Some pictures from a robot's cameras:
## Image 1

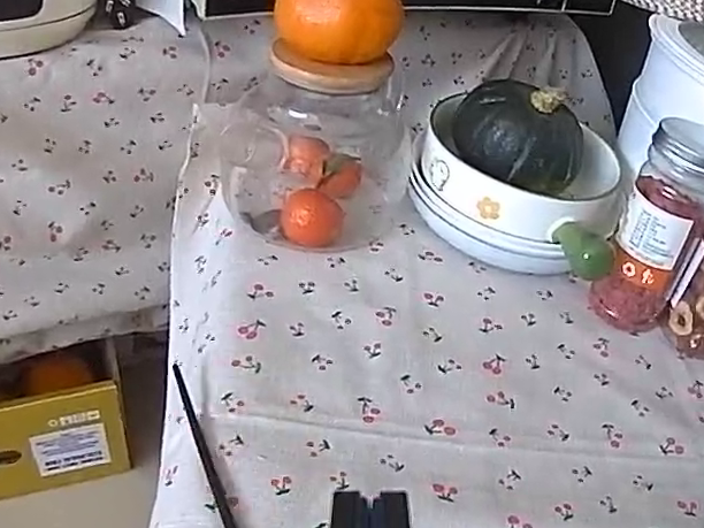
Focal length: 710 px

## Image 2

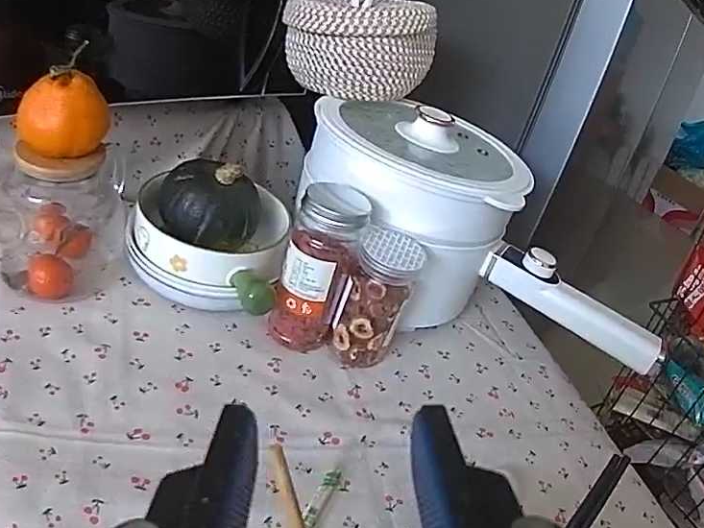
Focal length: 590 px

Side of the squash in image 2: left.
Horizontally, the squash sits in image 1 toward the right.
